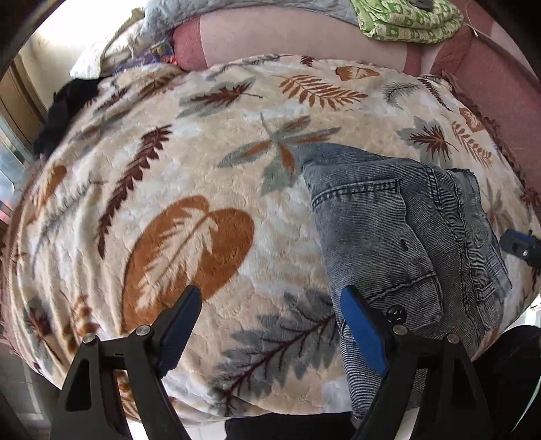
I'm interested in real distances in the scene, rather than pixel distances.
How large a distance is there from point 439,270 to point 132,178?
34.2 cm

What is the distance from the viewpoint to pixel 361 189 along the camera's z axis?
5.76 inches

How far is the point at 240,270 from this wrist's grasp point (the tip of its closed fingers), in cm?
3.8

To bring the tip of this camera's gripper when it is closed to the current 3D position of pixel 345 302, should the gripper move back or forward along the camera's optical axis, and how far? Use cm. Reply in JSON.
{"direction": "back", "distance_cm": 2.7}

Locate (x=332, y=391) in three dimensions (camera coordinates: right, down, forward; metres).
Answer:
(0.053, 0.132, 0.130)

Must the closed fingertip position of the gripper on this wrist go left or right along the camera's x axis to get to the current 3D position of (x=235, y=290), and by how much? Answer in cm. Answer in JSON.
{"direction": "left", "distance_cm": 2.6}

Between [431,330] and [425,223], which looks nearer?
[431,330]

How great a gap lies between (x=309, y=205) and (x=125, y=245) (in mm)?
195

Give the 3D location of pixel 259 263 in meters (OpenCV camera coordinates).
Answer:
(-0.008, 0.025, 0.164)

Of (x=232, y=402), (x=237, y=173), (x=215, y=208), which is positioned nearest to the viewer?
(x=232, y=402)

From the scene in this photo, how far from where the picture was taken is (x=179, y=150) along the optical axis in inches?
9.59

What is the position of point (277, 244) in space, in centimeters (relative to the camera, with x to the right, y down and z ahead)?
(0.6, 1.0, 17.3)

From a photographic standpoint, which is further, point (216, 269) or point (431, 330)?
point (216, 269)

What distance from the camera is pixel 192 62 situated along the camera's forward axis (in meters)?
0.408

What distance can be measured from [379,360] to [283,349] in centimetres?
9.1

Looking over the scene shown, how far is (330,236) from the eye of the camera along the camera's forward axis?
0.471ft

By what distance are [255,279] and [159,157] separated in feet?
0.701

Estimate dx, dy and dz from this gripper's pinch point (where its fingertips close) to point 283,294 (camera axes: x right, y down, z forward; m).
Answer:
(0.011, 0.012, 0.021)

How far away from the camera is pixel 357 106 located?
0.916ft

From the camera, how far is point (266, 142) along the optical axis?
0.799ft

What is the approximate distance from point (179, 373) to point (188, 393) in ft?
0.075

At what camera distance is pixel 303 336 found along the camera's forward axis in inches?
5.47

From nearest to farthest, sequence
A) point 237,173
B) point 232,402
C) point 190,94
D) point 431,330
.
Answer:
point 431,330 → point 232,402 → point 237,173 → point 190,94

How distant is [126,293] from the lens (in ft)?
0.511

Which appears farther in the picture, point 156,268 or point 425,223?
point 156,268

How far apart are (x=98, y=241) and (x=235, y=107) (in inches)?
10.94

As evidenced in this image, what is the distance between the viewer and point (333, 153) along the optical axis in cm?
16.9
